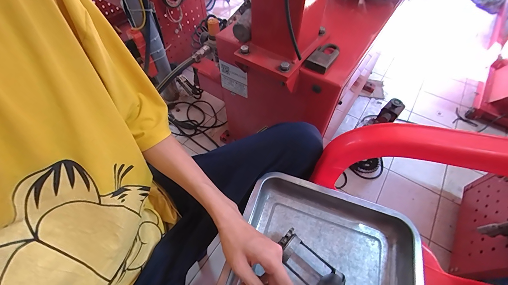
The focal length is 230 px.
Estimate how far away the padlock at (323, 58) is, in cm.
51.5
